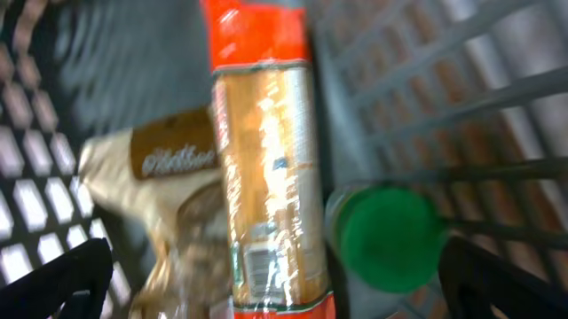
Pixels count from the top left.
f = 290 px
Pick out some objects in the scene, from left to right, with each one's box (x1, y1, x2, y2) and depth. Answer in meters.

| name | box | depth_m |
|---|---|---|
| brown and beige bag | [80, 109, 231, 319] | 0.217 |
| gray plastic basket | [309, 0, 568, 290] | 0.155 |

